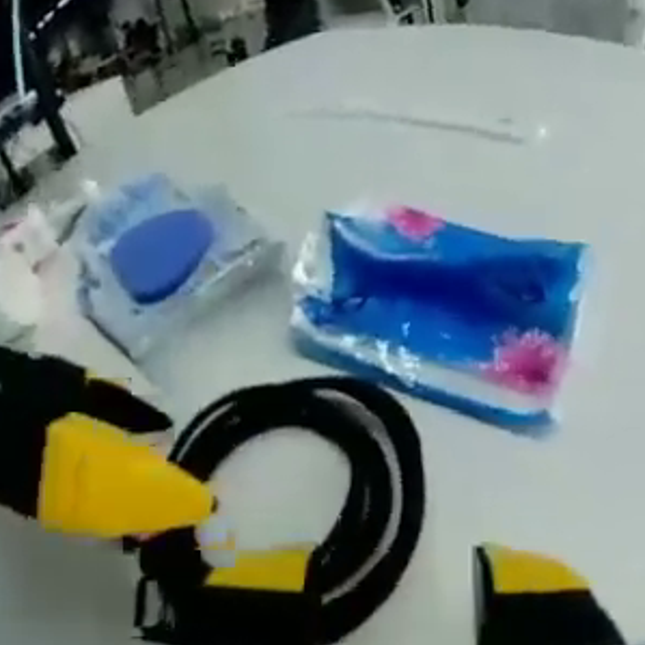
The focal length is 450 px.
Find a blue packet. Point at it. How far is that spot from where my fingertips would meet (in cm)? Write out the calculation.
Where the fingertips would meet: at (430, 534), depth ≈ 12.8 cm
Blue packet: at (451, 311), depth ≈ 20.8 cm
Forward = object depth - fingertip depth = 20.8 - 12.8 = 8.0 cm
Right of the fingertips ≈ 1.6 cm
Down from the fingertips ≈ -7.3 cm
Straight-line distance = sqrt(forward^2 + right^2 + down^2) = sqrt(8.0^2 + 1.6^2 + (-7.3)^2) = 10.9 cm
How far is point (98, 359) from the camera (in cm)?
23.5
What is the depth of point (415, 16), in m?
2.58
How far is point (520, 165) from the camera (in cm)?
31.5
